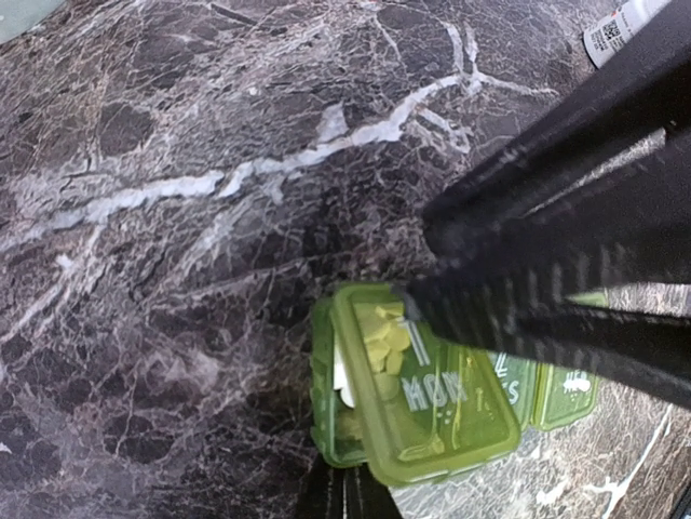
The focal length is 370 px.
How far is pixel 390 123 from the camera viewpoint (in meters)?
0.106

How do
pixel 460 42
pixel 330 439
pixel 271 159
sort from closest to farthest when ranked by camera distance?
pixel 330 439
pixel 271 159
pixel 460 42

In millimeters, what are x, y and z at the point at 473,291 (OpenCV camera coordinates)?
(21, 5, 54)

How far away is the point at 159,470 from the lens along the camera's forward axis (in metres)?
0.083

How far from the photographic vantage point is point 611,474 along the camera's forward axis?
0.424 ft

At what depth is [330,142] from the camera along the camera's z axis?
101 millimetres

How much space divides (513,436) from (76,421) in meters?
0.109

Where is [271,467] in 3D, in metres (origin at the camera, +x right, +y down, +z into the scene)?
(-0.018, 0.057, 0.091)

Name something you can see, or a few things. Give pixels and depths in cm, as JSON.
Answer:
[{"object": "pill box", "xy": [432, 401], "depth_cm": 7.2}, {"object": "white labelled bottle", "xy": [618, 27], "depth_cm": 11.6}]

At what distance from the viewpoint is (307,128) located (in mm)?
99

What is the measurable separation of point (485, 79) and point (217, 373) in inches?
5.16

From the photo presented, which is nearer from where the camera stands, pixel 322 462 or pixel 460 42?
pixel 322 462

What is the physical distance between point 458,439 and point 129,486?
0.290 ft

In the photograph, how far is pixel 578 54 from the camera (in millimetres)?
137

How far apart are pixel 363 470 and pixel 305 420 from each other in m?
0.025

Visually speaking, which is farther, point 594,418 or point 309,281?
point 594,418

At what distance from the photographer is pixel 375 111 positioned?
0.344ft

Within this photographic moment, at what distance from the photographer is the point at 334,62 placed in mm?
103
